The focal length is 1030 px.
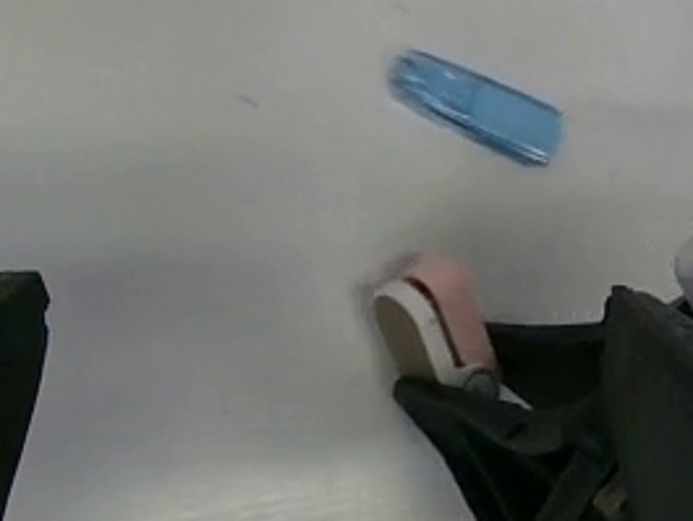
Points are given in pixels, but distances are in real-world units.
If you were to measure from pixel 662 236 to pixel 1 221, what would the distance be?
1.013ft

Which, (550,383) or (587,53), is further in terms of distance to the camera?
(587,53)

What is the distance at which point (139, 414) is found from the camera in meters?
0.36

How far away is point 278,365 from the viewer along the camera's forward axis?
387 millimetres

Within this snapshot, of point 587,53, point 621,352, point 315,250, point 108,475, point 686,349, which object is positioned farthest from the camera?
point 587,53

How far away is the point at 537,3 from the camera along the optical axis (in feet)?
1.44

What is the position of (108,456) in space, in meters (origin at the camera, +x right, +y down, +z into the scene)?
(-0.081, 0.066, 0.355)

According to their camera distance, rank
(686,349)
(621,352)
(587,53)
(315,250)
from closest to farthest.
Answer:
1. (686,349)
2. (621,352)
3. (315,250)
4. (587,53)

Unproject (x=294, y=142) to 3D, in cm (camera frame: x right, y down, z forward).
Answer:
(-1.9, -4.4, 38.2)

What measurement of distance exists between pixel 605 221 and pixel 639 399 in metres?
0.35

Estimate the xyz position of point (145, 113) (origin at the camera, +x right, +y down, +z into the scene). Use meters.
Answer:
(-0.069, -0.050, 0.350)

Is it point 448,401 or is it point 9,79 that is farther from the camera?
point 448,401

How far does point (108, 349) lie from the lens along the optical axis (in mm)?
352

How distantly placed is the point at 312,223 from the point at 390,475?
0.11 metres

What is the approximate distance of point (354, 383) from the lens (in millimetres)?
406

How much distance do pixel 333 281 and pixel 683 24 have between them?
22.8cm

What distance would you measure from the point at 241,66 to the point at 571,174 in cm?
16.8

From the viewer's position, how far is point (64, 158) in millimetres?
337

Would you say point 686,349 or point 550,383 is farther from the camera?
point 550,383

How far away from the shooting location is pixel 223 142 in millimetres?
367

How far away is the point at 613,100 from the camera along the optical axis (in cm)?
46.8

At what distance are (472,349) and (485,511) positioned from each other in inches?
2.33

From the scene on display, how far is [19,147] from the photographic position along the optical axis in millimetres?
329
